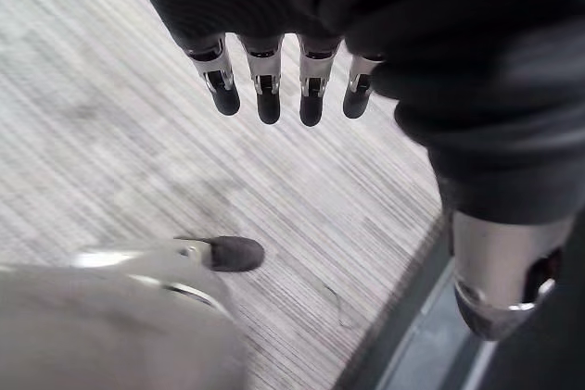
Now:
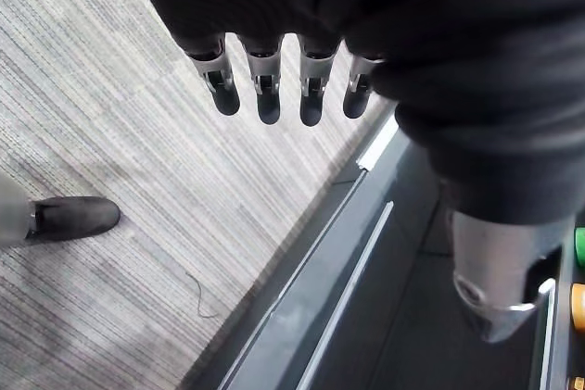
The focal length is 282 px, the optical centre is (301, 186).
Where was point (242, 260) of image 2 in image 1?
[375, 273]
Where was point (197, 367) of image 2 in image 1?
[345, 374]
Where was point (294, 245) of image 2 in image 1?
[429, 254]
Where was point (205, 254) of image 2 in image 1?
[338, 267]
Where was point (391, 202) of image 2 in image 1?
hidden
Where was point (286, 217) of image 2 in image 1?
[416, 225]
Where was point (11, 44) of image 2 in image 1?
[179, 113]
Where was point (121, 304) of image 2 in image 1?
[276, 312]
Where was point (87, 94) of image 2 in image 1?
[232, 139]
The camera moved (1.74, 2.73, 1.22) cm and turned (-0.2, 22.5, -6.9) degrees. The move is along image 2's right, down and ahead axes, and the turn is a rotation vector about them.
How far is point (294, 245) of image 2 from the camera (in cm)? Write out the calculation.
Match in image 1: (429, 254)
Lens distortion: small
Corrected for the turn = (429, 254) rotated by (0.2, -22.5, 6.9) degrees = (303, 255)
Parallax in y = 255 - 245 = 10 px
Pixels from centre = 255 - 186 = 69 px
Depth = (focal length * move down - pixels from centre * move ahead) / parallax = (282 * 2.73 - 69 * 1.22) / 10 = (769.86 - 84.18) / 10 = 685.68 / 10 = 68.6 cm
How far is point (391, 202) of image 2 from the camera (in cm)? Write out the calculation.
Match in image 1: hidden, so can't triangulate
Depth by eye ≈ 75.4 cm
